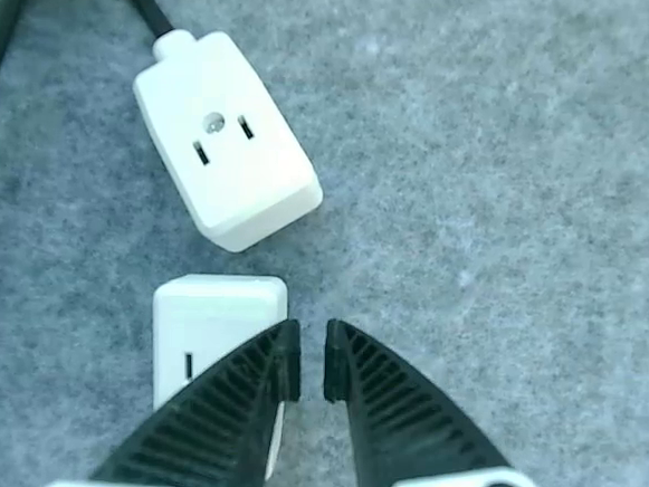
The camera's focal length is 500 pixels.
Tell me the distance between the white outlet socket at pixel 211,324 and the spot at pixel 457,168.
8 cm
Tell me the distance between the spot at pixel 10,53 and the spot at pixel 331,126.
10 cm
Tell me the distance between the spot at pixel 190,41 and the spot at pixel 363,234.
7 cm
